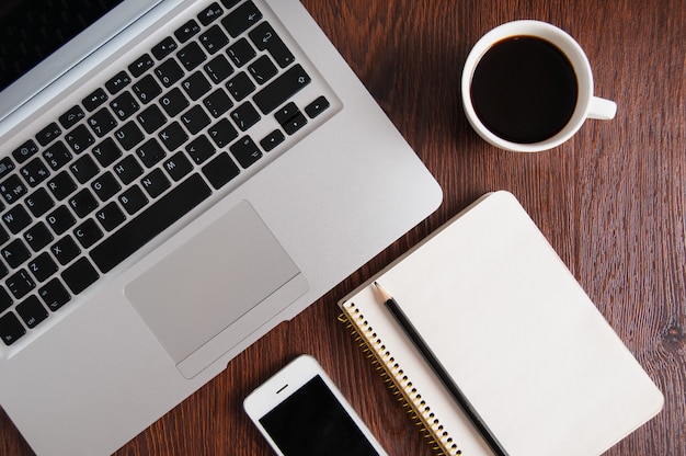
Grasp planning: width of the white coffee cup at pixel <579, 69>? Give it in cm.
approx. 8.5 centimeters

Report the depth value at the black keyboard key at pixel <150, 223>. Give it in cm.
approx. 68.7 centimeters

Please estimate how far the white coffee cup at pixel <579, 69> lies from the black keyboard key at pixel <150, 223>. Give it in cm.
approx. 30.4 centimeters

